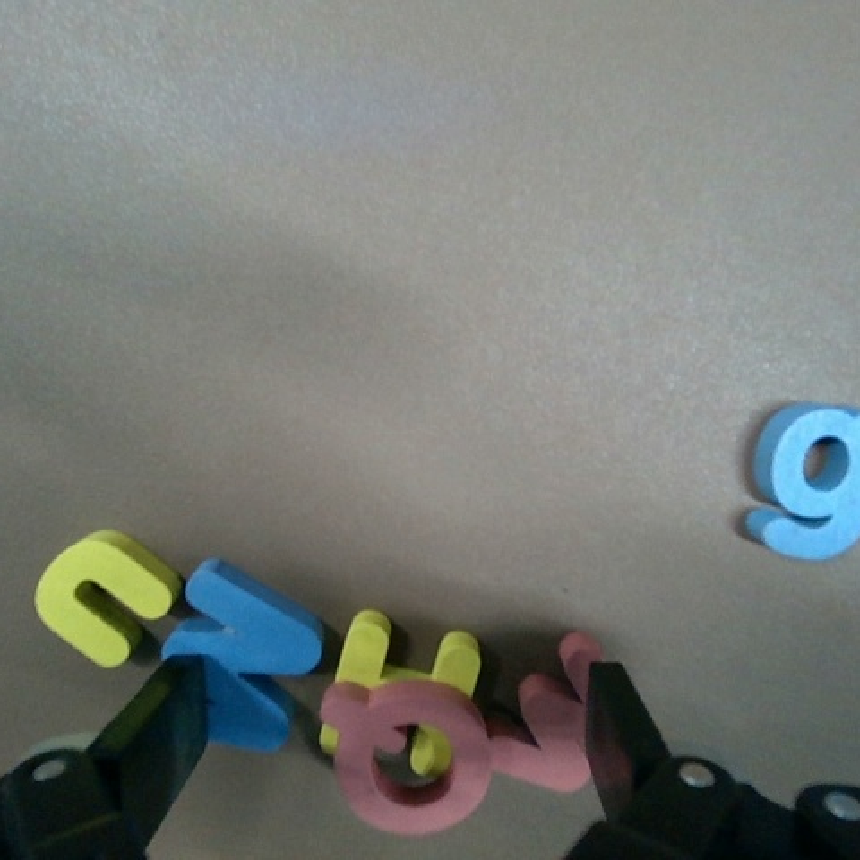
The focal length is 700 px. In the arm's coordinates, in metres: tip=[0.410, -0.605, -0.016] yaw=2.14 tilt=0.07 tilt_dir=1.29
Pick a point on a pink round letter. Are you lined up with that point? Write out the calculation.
Pink round letter: at (411, 762)
Going straight down, the gripper lands at: (399, 700)
Offset right in the image ≈ 0.002 m
Offset up in the image ≈ -0.007 m
Image right, in the arm's axes = (cos(yaw), sin(yaw)) = (cos(2.14), sin(2.14)) = (-0.539, 0.842)
Image up, in the arm's axes = (-sin(yaw), cos(yaw)) = (-0.842, -0.539)
Move = offset right · image right + offset up · image up = 0.002 · (-0.539, 0.842) + (-0.007) · (-0.842, -0.539) = (0.005, 0.005) m
New position = tip + move = (0.410, -0.605) + (0.005, 0.005) = (0.415, -0.600) m
Length of the move = √(0.005² + 0.005²) = 0.007 m
Lined up (within 0.02 m)? 0.007 < 0.02, so yes
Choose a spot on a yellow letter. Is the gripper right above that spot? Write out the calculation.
Yellow letter: at (404, 679)
Going straight down, the gripper lands at: (399, 700)
Offset right in the image ≈ 0.002 m
Offset up in the image ≈ 0.014 m
Image right, in the arm's axes = (cos(yaw), sin(yaw)) = (cos(2.14), sin(2.14)) = (-0.539, 0.842)
Image up, in the arm's axes = (-sin(yaw), cos(yaw)) = (-0.842, -0.539)
Move = offset right · image right + offset up · image up = 0.002 · (-0.539, 0.842) + 0.014 · (-0.842, -0.539) = (-0.013, -0.006) m
New position = tip + move = (0.410, -0.605) + (-0.013, -0.006) = (0.397, -0.611) m
Length of the move = √((-0.013)² + (-0.006)²) = 0.014 m
Lined up (within 0.02 m)? 0.014 < 0.02, so yes
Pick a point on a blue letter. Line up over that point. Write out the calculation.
Blue letter: at (244, 651)
Going straight down, the gripper lands at: (399, 700)
Offset right in the image ≈ -0.031 m
Offset up in the image ≈ 0.021 m
Image right, in the arm's axes = (cos(yaw), sin(yaw)) = (cos(2.14), sin(2.14)) = (-0.539, 0.842)
Image up, in the arm's axes = (-sin(yaw), cos(yaw)) = (-0.842, -0.539)
Move = offset right · image right + offset up · image up = -0.031 · (-0.539, 0.842) + 0.021 · (-0.842, -0.539) = (-0.001, -0.037) m
New position = tip + move = (0.410, -0.605) + (-0.001, -0.037) = (0.409, -0.642) m
Length of the move = √((-0.001)² + (-0.037)²) = 0.037 m
Lined up before moving (within 0.02 m)? 0.037 ≥ 0.02, so no
